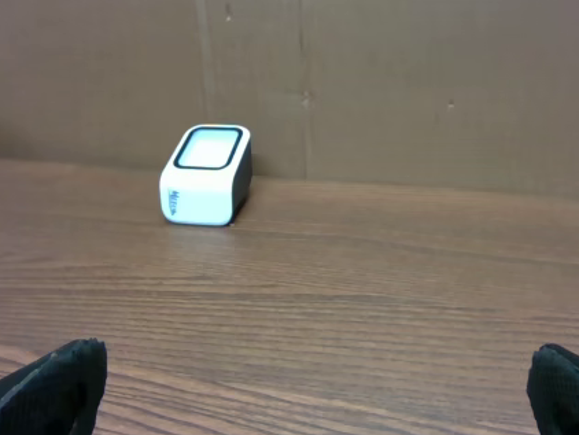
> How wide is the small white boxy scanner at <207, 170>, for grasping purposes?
11.1 centimeters.
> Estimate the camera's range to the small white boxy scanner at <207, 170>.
52.0 centimeters.
